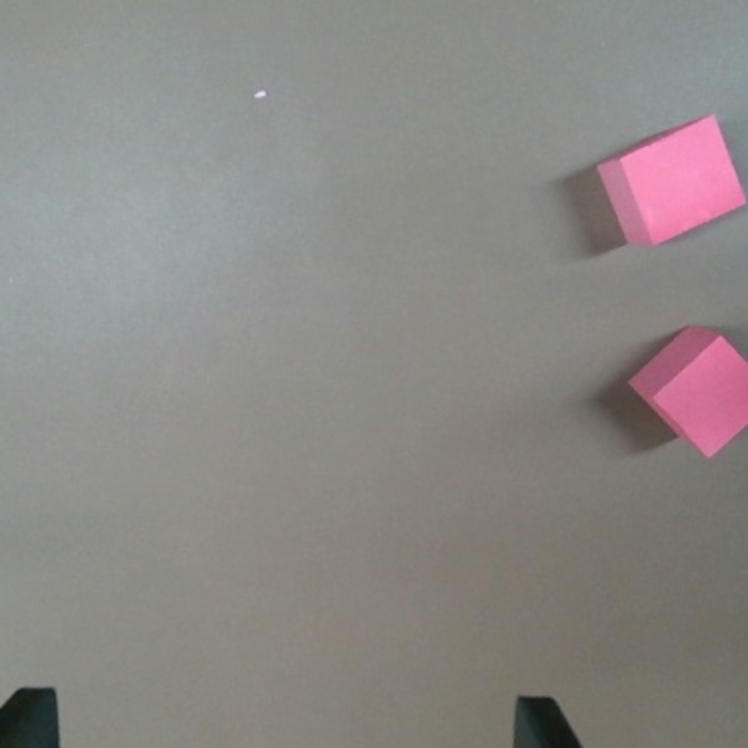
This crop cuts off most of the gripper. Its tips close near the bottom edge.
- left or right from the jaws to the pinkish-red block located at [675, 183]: Right
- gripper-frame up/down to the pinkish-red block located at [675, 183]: 19.5 centimetres up
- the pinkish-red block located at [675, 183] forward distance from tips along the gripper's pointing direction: 33.5 centimetres
